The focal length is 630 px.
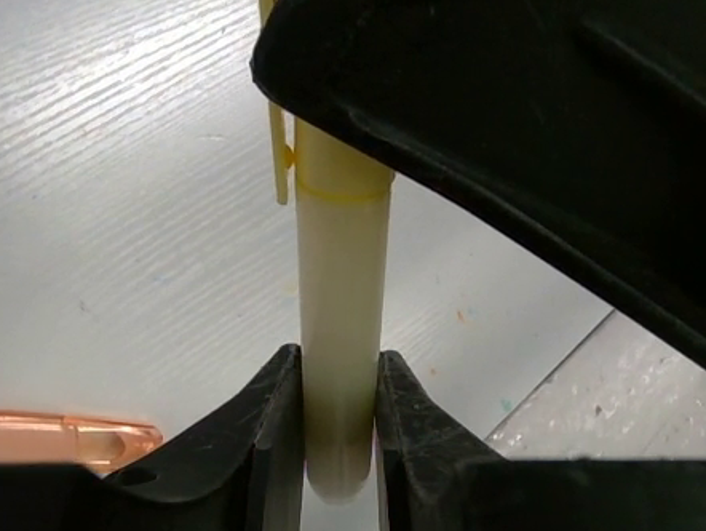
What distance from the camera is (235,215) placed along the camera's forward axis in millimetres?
317

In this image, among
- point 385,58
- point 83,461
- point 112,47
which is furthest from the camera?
point 112,47

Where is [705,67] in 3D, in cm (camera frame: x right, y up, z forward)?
(4.0, 2.3, 7.1)

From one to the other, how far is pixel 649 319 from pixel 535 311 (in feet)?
1.046

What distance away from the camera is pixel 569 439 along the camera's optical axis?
392 millimetres

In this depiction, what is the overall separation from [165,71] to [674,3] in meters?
0.281

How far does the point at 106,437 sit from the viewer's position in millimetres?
271

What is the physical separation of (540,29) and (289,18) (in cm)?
2.7

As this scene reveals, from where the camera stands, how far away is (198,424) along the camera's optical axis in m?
0.092

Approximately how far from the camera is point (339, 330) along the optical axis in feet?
0.351

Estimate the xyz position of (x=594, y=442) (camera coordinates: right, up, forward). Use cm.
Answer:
(15.9, -11.6, 40.1)

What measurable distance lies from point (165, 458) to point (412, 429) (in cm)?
3.5

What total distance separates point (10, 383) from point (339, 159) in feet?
0.781

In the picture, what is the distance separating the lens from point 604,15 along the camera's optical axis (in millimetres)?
68

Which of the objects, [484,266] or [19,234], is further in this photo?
[484,266]

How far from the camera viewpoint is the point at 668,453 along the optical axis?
43.0 cm

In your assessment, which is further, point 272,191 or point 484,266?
point 484,266

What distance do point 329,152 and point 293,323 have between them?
0.241 m

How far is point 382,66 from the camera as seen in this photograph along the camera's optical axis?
2.78 inches

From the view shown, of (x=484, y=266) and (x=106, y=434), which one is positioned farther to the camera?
(x=484, y=266)

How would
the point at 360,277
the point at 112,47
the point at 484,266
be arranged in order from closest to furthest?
1. the point at 360,277
2. the point at 112,47
3. the point at 484,266

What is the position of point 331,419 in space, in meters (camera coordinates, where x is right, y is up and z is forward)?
(-0.003, -0.024, 0.097)

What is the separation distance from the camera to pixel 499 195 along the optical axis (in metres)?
0.078
